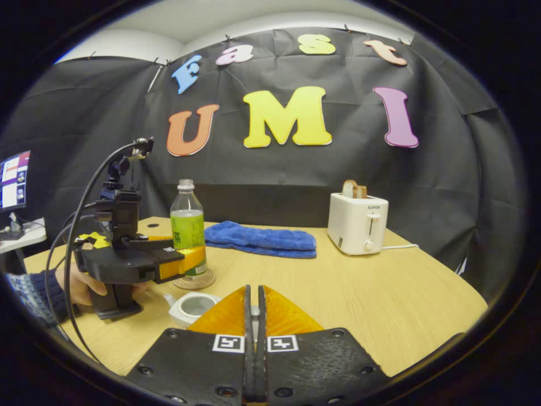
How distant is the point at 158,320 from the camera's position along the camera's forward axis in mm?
171

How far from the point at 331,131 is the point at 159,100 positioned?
43.34 inches

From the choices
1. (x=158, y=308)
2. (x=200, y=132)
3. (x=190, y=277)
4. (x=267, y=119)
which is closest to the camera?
(x=158, y=308)

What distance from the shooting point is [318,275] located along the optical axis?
347mm

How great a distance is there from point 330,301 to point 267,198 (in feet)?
1.684

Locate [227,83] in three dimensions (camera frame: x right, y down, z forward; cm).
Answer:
(-20.3, -70.3, 71.4)

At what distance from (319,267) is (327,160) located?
42.9 centimetres

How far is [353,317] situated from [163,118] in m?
1.269

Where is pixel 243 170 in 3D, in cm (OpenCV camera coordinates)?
(-10.8, -15.4, 72.1)

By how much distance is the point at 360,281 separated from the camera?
30.1cm

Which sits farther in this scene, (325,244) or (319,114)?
(319,114)

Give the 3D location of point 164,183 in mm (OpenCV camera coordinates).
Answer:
(-568, -123, 846)

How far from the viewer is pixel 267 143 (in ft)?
2.244

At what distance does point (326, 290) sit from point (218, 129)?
31.71 inches

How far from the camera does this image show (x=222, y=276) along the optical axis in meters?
0.341

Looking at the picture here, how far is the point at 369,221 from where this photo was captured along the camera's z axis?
40.0cm

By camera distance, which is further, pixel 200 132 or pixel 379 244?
pixel 200 132

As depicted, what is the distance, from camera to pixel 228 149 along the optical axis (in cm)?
73.4

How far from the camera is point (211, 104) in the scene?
74.7 centimetres

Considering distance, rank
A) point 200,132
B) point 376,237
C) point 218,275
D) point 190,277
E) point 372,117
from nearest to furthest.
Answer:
point 190,277 < point 218,275 < point 376,237 < point 372,117 < point 200,132

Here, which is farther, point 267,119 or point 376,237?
point 267,119

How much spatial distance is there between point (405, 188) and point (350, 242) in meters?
0.366

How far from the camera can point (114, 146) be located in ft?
2.351
